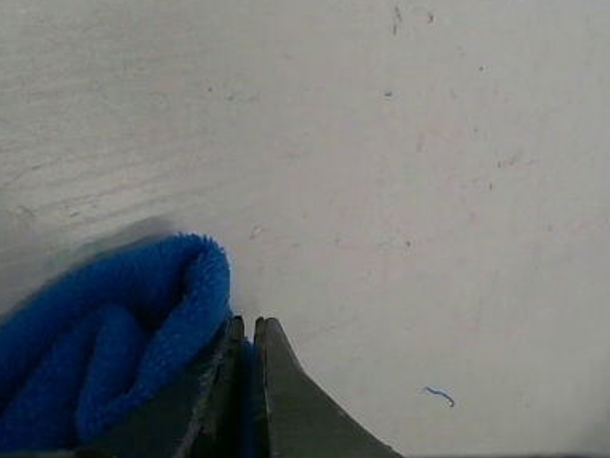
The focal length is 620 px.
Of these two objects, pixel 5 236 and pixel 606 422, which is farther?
pixel 606 422

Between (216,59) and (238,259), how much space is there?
0.048 metres

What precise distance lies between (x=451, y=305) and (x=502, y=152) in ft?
0.187

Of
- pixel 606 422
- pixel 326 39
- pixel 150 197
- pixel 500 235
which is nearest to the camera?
pixel 150 197

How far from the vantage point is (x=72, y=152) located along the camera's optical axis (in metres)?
0.120

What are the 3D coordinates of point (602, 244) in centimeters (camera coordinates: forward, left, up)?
(29.7, -14.1, -0.7)

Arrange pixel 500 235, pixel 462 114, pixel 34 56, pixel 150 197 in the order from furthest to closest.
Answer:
pixel 500 235
pixel 462 114
pixel 150 197
pixel 34 56

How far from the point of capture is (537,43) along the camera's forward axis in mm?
222

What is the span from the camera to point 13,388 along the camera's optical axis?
0.374ft

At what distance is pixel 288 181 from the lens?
15.8cm

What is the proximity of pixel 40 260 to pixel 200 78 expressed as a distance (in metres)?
0.051

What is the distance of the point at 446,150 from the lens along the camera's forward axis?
0.200 m

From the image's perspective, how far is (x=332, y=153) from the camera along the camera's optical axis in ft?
0.548

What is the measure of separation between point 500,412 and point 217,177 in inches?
7.16

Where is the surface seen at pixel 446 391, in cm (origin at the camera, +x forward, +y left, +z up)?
(23.1, -5.2, -6.0)

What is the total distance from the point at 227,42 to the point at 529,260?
16.6 cm

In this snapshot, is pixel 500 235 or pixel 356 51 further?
pixel 500 235

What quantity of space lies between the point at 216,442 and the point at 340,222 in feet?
0.328

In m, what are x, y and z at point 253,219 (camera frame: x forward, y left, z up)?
(0.154, 0.013, 0.002)

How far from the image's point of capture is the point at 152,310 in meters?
0.128

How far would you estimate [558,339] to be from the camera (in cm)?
28.6

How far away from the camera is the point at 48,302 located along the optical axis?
0.391ft

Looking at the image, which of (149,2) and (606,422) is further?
(606,422)
